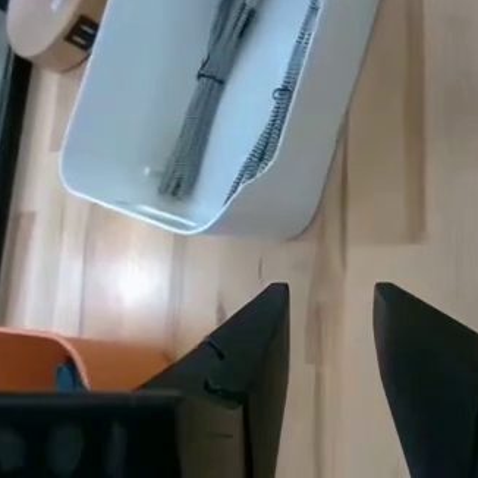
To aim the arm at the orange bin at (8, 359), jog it 20 cm left and 15 cm down.
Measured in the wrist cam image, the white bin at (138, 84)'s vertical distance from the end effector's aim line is 3 cm up.
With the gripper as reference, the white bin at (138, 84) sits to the left.
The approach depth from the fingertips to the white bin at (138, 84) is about 22 cm.
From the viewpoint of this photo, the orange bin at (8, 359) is 32 cm away.
